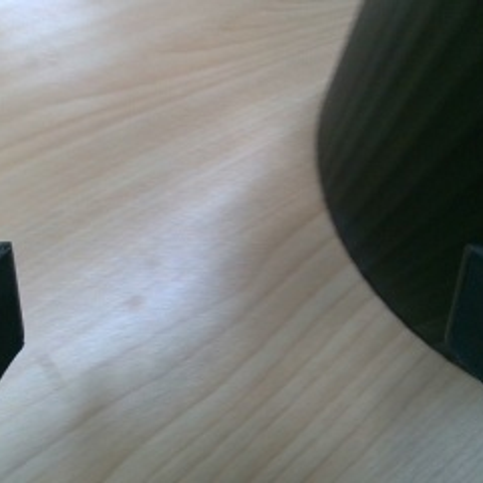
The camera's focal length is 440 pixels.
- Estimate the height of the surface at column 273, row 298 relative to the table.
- 0.0 in
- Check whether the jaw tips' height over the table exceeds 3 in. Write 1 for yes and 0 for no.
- 0
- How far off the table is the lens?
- 6.1 in
